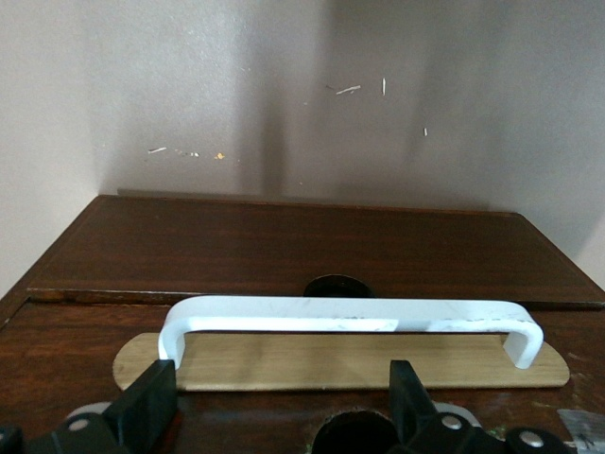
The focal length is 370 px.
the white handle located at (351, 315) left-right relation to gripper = right
